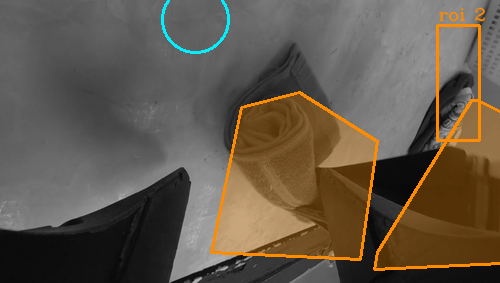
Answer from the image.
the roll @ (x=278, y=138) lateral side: right
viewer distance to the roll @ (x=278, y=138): 156mm
